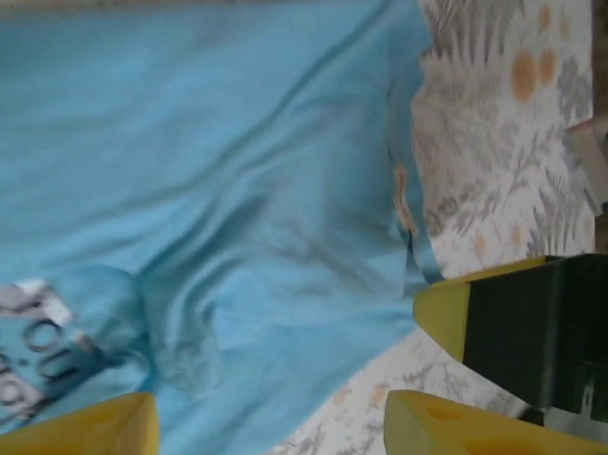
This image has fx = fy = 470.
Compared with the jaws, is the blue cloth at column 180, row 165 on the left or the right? Left
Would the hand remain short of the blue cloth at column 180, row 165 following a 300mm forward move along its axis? No
